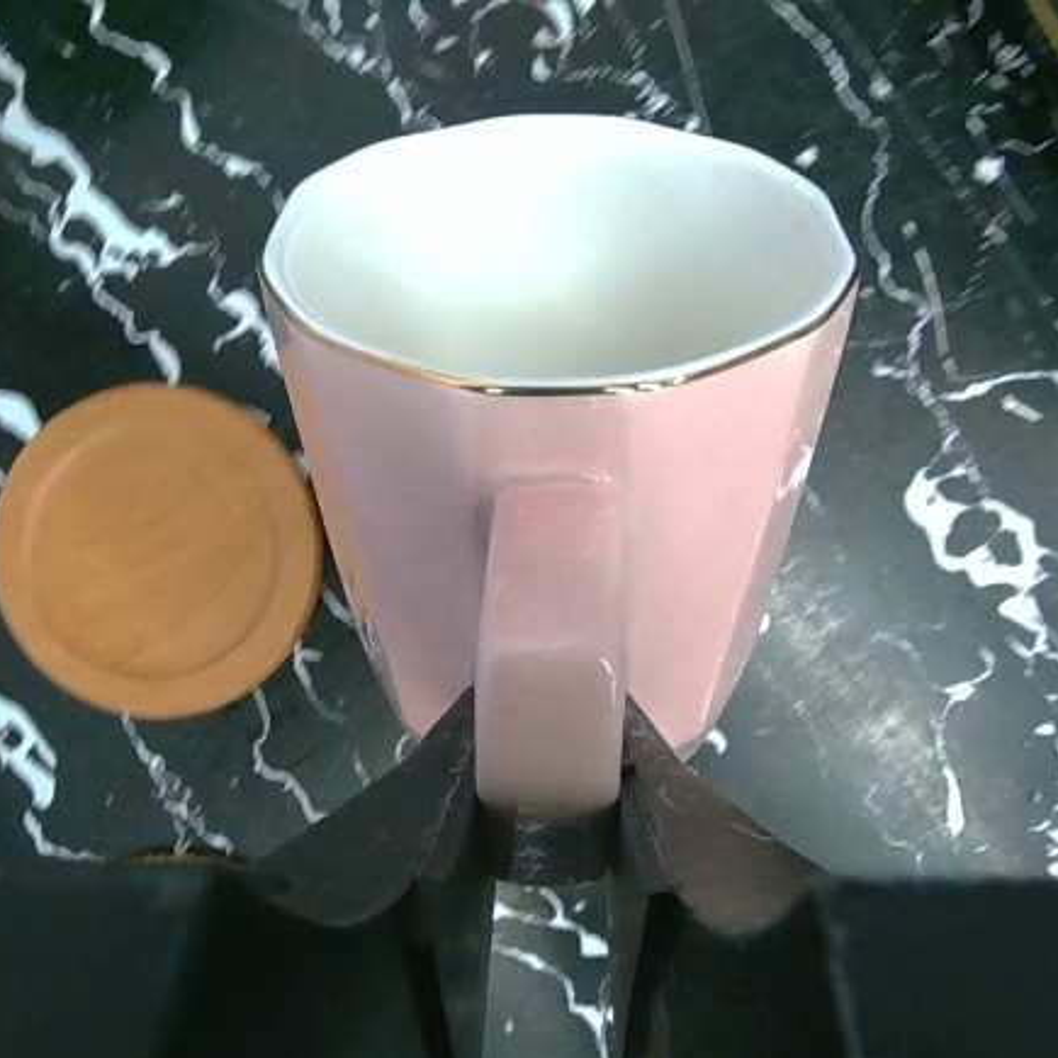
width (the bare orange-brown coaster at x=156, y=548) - 9.0 centimeters.
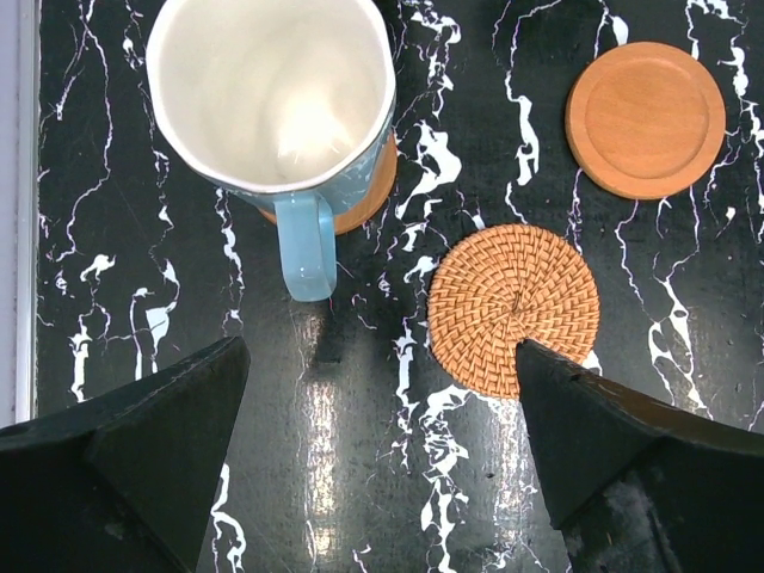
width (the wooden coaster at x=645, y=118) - 9.1 centimeters.
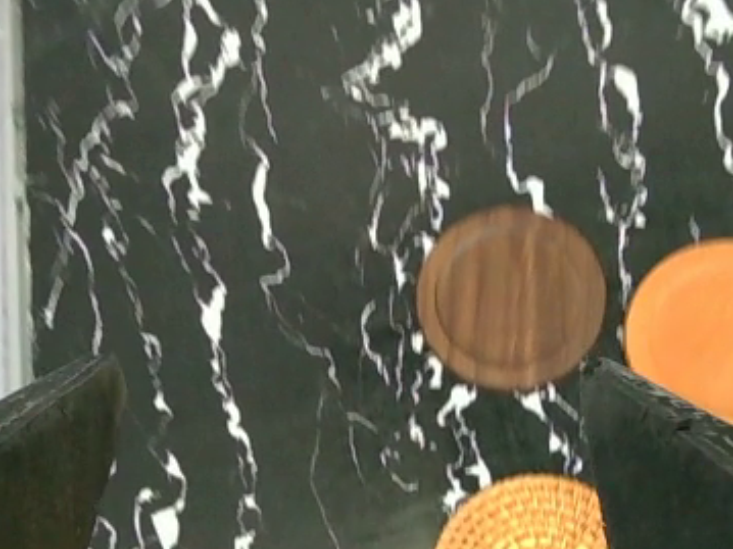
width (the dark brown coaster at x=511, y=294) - 8.8 centimeters.
